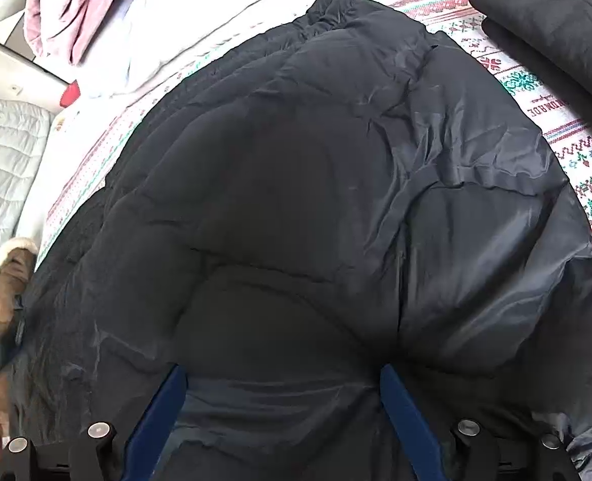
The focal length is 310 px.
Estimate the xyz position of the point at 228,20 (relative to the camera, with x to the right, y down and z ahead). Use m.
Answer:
(-0.078, -0.277, 0.312)

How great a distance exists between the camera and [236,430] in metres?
0.105

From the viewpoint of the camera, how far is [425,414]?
0.072 metres

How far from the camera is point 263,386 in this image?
107mm

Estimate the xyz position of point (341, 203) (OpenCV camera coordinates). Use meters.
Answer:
(0.018, -0.015, 0.120)

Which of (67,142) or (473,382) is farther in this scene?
(67,142)

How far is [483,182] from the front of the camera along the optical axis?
0.109m

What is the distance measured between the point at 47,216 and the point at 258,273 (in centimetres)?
76.0

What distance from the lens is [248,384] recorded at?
109mm

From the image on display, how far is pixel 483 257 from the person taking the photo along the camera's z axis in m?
0.098

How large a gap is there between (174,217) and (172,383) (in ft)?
0.282

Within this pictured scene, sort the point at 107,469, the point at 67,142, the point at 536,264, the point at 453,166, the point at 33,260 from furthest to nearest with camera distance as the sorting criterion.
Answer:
the point at 67,142 > the point at 33,260 > the point at 453,166 > the point at 536,264 > the point at 107,469

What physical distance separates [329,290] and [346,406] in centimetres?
4.3

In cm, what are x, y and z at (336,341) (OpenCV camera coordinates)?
(1.5, 3.7, 10.9)

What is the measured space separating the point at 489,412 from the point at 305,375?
71mm

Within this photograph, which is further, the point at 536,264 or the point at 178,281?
the point at 178,281

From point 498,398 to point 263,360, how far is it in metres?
0.091

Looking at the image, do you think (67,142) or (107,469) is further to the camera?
(67,142)

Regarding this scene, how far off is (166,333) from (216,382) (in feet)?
0.122

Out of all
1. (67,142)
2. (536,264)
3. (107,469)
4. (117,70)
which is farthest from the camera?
(67,142)

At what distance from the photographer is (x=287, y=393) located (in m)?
0.105

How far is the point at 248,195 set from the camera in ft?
0.444

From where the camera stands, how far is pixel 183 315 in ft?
0.434
